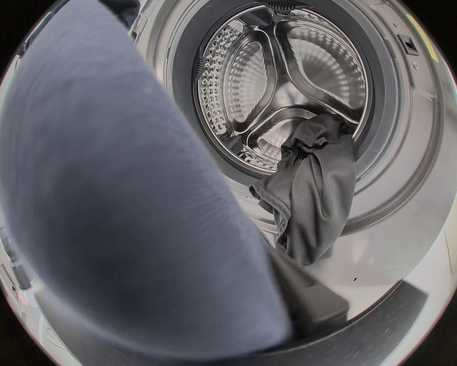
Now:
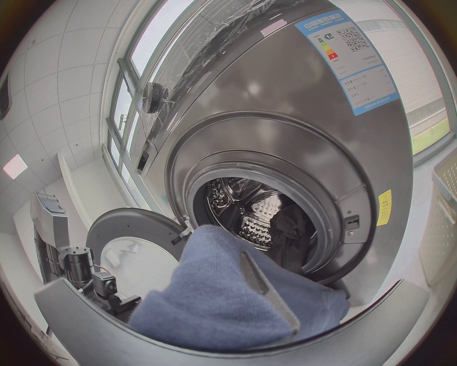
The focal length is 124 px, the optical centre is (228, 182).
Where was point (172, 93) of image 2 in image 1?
out of view
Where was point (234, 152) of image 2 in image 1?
out of view
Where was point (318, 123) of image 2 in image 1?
out of view
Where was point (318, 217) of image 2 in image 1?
moved
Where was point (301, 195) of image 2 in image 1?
moved
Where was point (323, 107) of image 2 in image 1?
out of view
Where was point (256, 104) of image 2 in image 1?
out of view
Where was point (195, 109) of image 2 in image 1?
out of view
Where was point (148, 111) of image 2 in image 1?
out of view
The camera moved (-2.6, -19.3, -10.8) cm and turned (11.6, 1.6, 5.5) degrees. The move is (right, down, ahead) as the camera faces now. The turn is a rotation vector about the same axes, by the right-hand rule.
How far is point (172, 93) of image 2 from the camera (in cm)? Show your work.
In image 1: out of view, so can't triangulate
Estimated depth ≈ 15.1 cm
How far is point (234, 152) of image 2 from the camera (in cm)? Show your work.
In image 1: out of view, so can't triangulate
Estimated depth ≈ 17.4 cm
